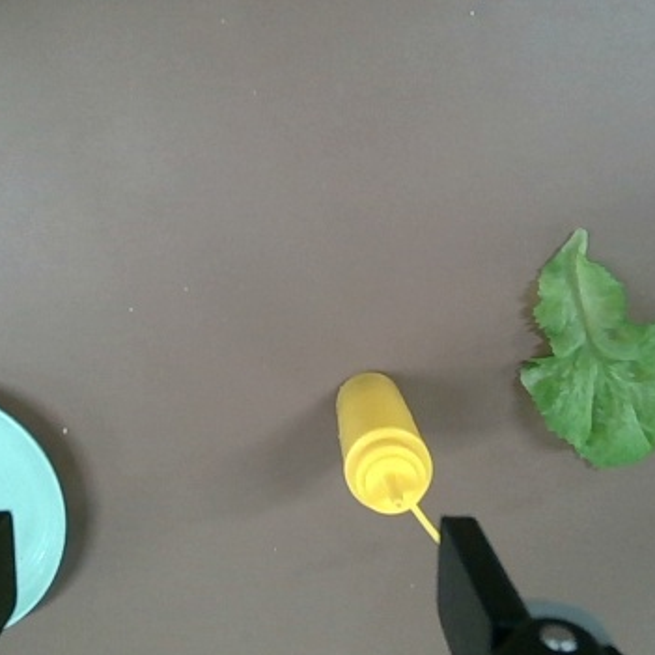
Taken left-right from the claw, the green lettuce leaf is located 254 mm right.
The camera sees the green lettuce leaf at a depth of 511 mm.
